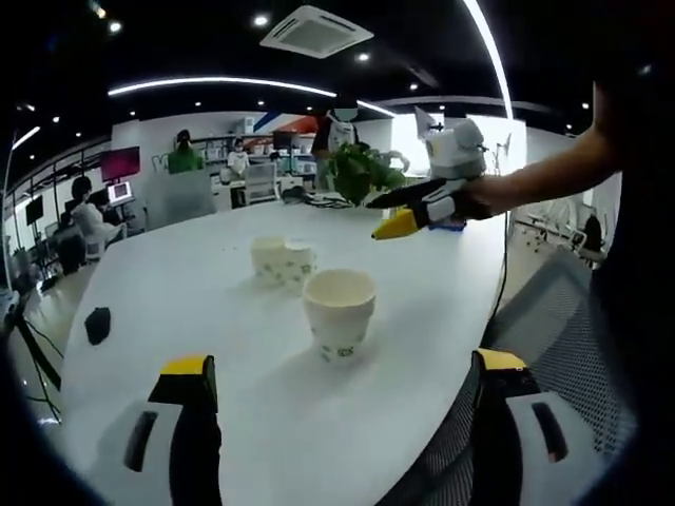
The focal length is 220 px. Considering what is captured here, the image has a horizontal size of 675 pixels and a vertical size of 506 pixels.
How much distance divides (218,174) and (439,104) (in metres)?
5.722

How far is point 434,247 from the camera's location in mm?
607

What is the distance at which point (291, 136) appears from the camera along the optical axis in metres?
3.820

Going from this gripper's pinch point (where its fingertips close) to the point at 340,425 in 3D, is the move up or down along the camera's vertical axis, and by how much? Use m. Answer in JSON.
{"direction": "down", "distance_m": 0.118}

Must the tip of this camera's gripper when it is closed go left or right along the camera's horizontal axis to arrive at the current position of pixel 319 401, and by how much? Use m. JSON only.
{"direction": "left", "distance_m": 0.022}

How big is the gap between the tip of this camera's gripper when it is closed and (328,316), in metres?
0.073

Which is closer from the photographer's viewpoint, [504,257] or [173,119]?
[504,257]

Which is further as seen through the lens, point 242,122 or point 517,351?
point 242,122

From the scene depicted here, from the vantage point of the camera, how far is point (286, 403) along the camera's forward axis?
19.1cm

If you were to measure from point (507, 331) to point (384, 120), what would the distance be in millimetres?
6633

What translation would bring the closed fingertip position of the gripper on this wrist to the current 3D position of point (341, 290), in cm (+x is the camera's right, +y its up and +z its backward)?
(0.1, 0.8, -12.3)

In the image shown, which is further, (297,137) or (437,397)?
(297,137)

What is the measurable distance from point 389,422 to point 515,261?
3.232 metres

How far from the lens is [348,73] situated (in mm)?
3434

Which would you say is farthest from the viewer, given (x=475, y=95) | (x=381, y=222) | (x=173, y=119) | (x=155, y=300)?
(x=475, y=95)

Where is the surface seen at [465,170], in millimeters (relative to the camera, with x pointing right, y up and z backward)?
(154, 103, -235)

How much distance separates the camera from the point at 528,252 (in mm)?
2671

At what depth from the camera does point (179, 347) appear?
237mm

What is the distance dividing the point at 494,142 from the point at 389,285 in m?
5.635

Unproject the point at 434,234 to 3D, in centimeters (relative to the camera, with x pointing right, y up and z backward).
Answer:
(31.3, 6.1, -71.4)

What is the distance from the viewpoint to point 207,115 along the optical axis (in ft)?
12.429

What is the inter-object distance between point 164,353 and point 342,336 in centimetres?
26.2

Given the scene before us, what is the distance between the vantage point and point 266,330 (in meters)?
0.296

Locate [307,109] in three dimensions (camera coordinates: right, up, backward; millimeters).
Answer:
(-981, 4048, -5322)

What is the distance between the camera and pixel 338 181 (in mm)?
890

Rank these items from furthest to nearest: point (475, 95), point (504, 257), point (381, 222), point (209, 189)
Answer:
point (475, 95)
point (209, 189)
point (381, 222)
point (504, 257)

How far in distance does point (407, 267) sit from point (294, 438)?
0.412 metres
